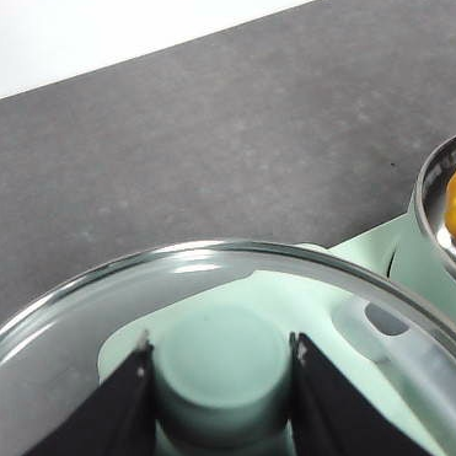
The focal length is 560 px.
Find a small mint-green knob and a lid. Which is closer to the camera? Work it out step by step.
Small mint-green knob: pixel (223, 358), depth ≈ 11.0 cm
Lid: pixel (403, 354), depth ≈ 17.1 cm
Depths: 11.0 < 17.1
Closer: small mint-green knob
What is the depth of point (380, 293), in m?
0.18
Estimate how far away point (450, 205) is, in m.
0.31
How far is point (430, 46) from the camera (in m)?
0.66
